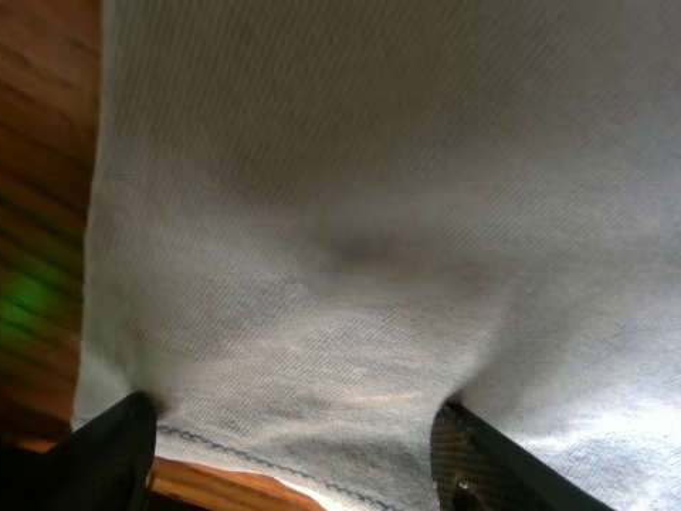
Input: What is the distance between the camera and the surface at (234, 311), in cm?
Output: ~7.7 cm
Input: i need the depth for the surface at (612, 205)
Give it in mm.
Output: ~66 mm
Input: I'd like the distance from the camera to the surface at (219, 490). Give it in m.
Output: ~0.123 m
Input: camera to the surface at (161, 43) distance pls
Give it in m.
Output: ~0.050 m
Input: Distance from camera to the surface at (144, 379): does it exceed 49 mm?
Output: Yes
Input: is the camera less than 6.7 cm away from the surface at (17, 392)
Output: No
